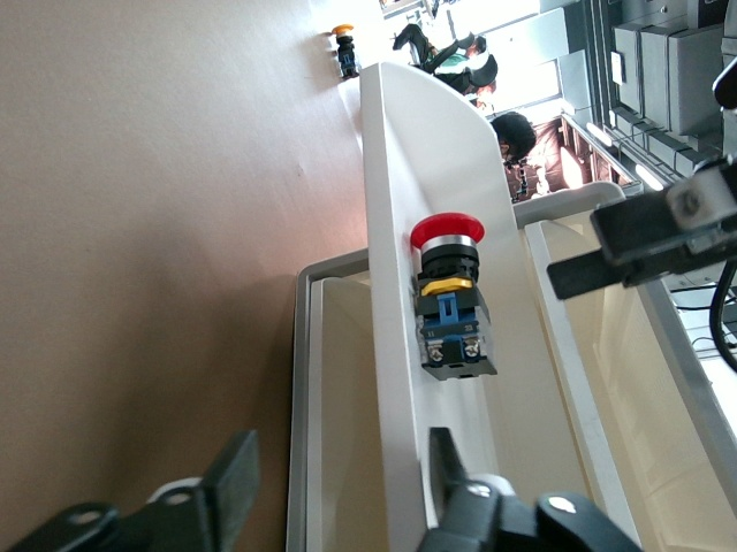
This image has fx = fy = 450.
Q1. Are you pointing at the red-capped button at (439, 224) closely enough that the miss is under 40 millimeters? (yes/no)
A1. No.

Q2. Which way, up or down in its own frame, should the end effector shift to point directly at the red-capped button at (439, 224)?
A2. Go up.

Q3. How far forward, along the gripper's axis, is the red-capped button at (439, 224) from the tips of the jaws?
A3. Estimated 65 millimeters.

